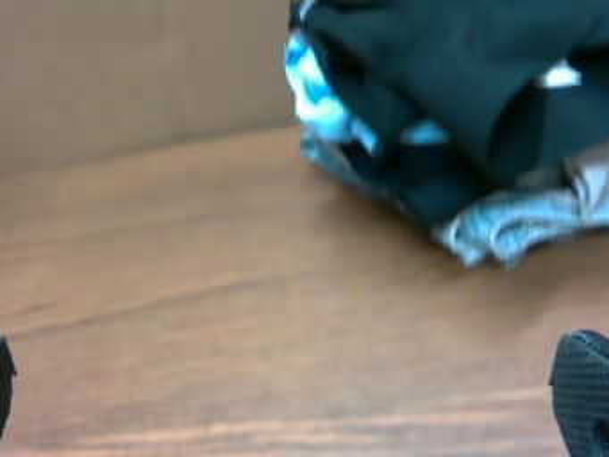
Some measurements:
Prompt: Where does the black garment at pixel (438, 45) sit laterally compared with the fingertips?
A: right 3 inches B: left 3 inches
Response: A

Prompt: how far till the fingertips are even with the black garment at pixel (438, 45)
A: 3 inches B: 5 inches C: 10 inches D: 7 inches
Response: C

